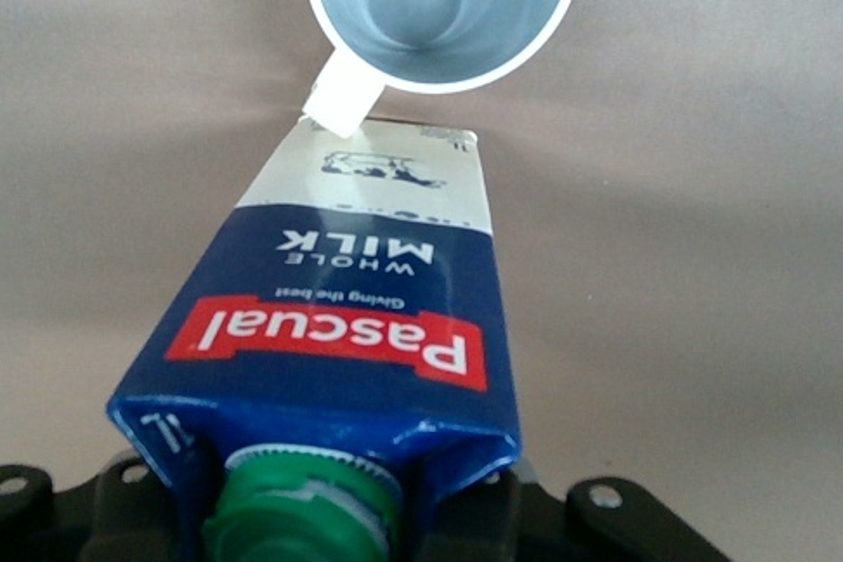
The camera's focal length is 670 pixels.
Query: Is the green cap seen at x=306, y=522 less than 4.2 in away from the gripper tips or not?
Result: yes
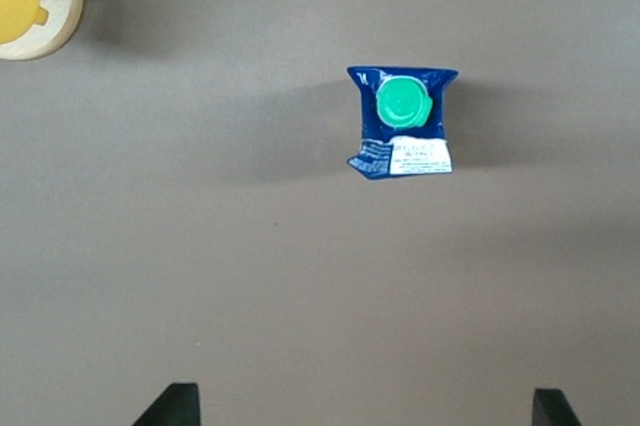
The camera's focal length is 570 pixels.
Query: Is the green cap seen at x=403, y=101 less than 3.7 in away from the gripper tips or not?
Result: no
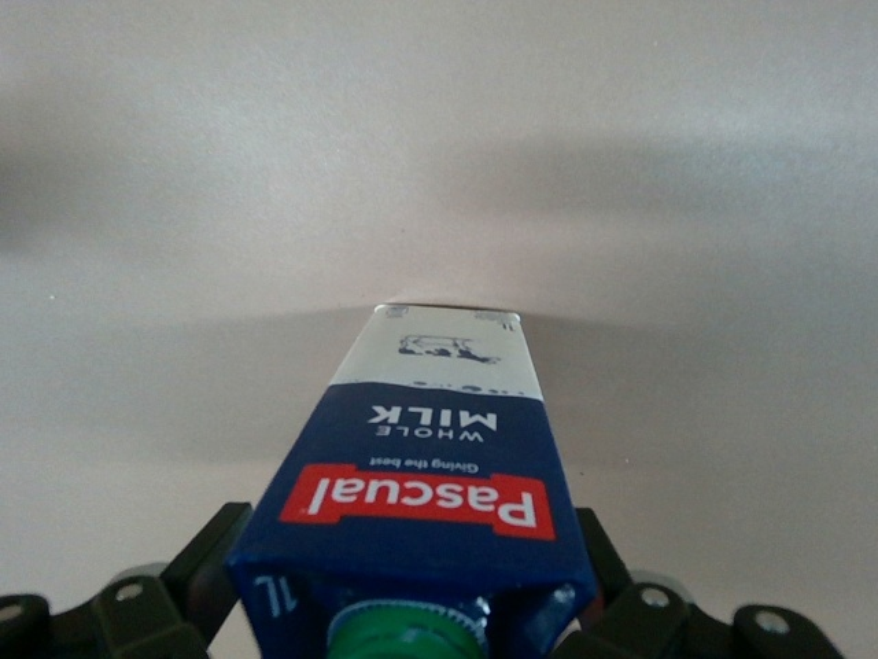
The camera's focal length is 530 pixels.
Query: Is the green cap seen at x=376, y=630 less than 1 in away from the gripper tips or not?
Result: no
